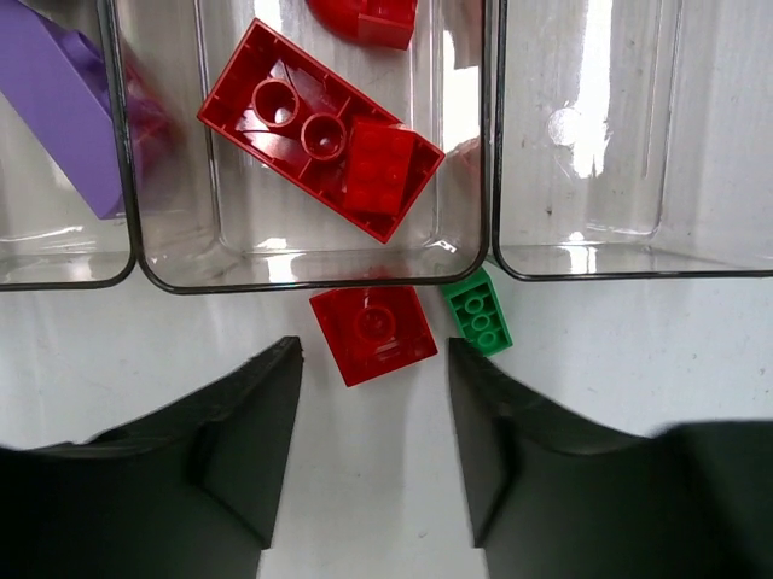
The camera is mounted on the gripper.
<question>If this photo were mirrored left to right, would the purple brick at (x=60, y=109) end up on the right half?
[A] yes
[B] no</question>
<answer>[A]</answer>
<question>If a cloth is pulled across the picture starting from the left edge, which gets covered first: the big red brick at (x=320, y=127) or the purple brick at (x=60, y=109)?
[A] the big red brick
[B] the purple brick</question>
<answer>[B]</answer>
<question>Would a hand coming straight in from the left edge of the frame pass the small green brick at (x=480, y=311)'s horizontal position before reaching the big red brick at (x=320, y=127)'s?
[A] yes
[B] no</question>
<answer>[B]</answer>
